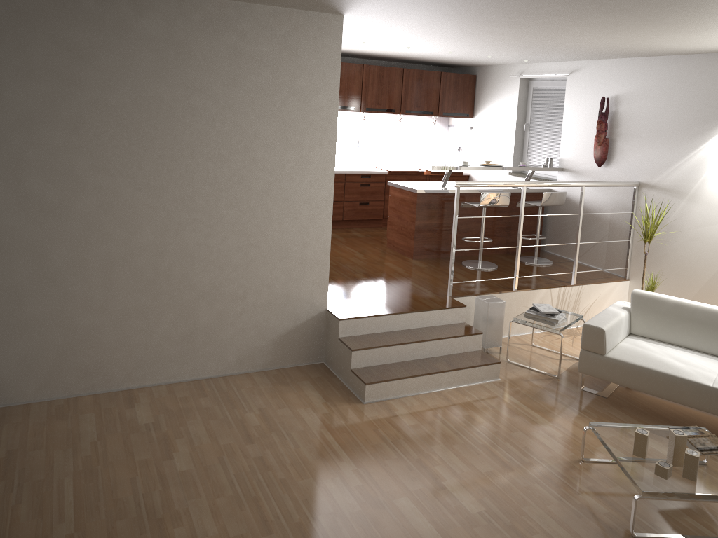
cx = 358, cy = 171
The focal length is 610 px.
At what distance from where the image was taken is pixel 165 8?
4.19 m

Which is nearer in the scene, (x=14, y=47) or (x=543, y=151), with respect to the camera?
(x=14, y=47)

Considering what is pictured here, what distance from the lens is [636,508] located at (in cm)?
311

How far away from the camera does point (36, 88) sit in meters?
3.91

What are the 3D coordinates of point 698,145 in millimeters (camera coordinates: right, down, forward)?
(3234, -243, 5857)

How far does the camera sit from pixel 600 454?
12.8 ft

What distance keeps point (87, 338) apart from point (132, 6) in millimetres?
2280

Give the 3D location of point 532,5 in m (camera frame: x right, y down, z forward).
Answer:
(1.09, -1.04, 3.86)

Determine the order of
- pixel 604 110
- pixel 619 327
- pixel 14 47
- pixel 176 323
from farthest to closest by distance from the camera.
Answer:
1. pixel 604 110
2. pixel 619 327
3. pixel 176 323
4. pixel 14 47

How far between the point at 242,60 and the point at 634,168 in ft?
14.3

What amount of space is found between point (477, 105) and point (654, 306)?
456 centimetres

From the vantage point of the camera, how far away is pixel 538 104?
8009 millimetres

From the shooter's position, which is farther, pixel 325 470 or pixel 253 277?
pixel 253 277

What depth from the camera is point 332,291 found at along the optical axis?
547 centimetres

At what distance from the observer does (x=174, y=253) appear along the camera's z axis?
441cm

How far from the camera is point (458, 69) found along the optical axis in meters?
9.39

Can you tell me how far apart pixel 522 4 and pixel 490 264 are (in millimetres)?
3580

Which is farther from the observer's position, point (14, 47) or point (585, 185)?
point (585, 185)

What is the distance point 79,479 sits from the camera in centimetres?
333

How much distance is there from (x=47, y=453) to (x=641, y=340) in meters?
4.26

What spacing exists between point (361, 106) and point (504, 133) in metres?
2.00

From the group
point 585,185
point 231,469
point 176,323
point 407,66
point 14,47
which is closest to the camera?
point 231,469

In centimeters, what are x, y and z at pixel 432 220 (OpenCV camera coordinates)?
(83, 56, 689)
